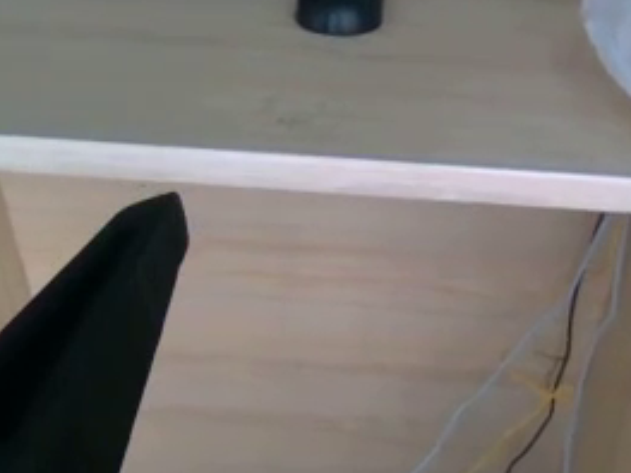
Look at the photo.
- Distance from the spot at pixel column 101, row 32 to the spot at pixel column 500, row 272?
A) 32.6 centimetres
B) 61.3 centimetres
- B) 61.3 centimetres
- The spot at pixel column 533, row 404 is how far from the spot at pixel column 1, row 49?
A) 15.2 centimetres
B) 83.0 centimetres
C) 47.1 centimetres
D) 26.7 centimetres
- B) 83.0 centimetres
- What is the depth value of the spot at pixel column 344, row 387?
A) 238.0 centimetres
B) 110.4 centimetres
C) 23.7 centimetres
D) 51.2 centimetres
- B) 110.4 centimetres
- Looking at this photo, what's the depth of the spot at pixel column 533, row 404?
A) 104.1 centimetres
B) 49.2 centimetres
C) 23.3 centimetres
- A) 104.1 centimetres
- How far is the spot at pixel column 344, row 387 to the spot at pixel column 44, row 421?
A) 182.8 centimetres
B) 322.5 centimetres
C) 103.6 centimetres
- C) 103.6 centimetres
